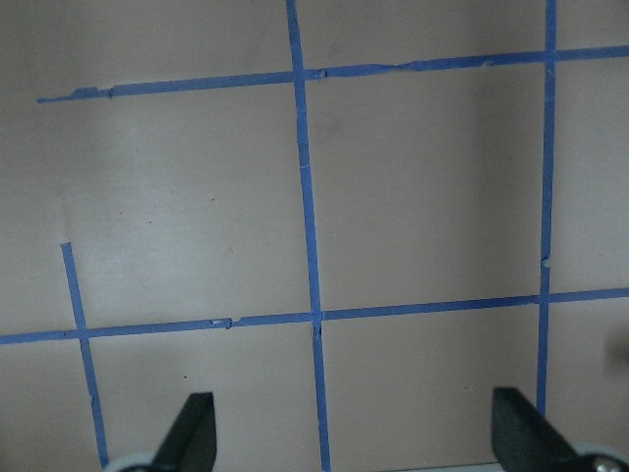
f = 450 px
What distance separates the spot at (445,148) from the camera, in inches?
17.5 in
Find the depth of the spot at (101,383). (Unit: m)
0.488 m
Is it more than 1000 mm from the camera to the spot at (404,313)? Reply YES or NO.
NO
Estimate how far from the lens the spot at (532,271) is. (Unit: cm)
46.9 cm
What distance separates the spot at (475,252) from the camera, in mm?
464 mm
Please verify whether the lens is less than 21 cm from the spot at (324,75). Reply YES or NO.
NO
